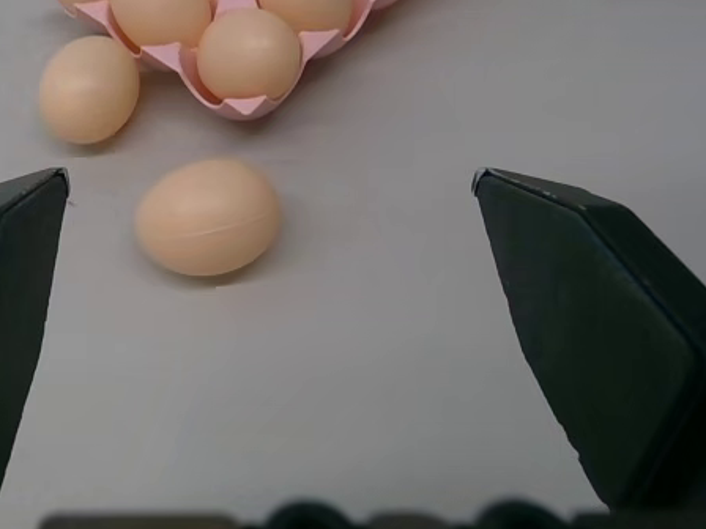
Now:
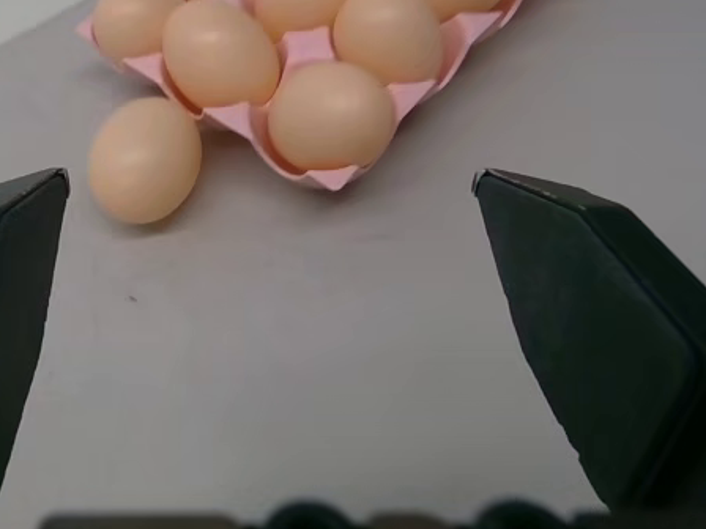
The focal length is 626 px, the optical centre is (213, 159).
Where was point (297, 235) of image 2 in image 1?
[216, 156]
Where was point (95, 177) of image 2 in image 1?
[43, 102]
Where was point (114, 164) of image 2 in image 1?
[60, 88]
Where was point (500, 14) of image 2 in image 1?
out of view
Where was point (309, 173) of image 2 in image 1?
[226, 101]
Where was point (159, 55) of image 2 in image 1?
[106, 1]
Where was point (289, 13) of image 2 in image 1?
out of view
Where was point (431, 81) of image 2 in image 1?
[336, 30]
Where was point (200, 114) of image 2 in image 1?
[139, 52]
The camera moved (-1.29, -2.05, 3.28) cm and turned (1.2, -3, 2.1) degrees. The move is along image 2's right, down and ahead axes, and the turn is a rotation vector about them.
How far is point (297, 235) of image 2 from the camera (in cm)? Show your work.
Match in image 1: (216, 156)
Lens distortion: small
With the camera's turn undone = (216, 156) rotated by (-1.2, 3, -2.1) degrees = (249, 168)
Parallax in y = 168 - 235 = -67 px
Pixels from centre = 168 - 159 = 9 px
Depth = (focal length × move down - pixels from centre × move ahead) / parallax = (626 × (-2.05) - 9 × 3.28) / (-67) = (-1283.3 - 29.52) / (-67) = -1312.82 / (-67) = 19.6 cm
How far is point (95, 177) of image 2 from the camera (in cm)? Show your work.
Match in image 1: (43, 102)
Lens distortion: small
With the camera's turn undone = (43, 102) rotated by (-1.2, 3, -2.1) degrees = (76, 121)
Parallax in y = 121 - 177 = -56 px
Pixels from centre = 121 - 159 = -38 px
Depth = (focal length × move down - pixels from centre × move ahead) / parallax = (626 × (-2.05) - (-38) × 3.28) / (-56) = (-1283.3 - (-124.64)) / (-56) = -1158.66 / (-56) = 20.7 cm
